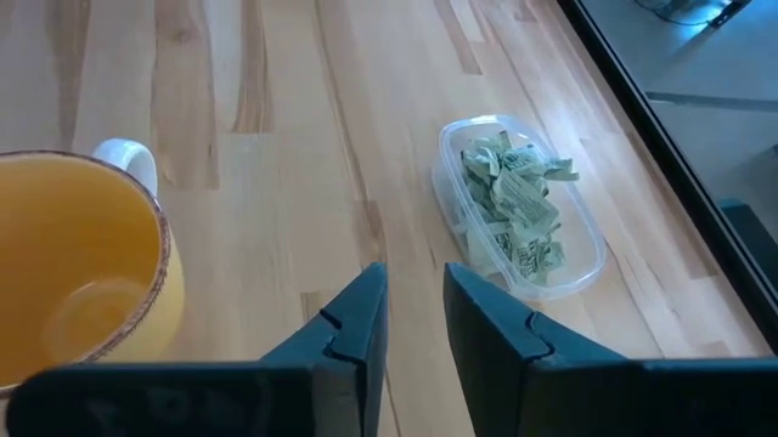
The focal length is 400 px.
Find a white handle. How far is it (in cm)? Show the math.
Position in the image: (125, 153)
Edge pixels: (103, 141), (155, 174)
Size in pixels = sqrt((155 - 103)**2 + (174 - 141)**2) = 62 px
Real size ~ 3.0 cm
Distance = focal length * real size / size in pixels = 400 * 3.0 / 62 = 19.4 cm
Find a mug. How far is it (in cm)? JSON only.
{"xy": [90, 262], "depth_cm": 19.8}
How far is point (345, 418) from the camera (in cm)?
4.5
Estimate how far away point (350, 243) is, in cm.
28.0
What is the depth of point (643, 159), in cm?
43.0
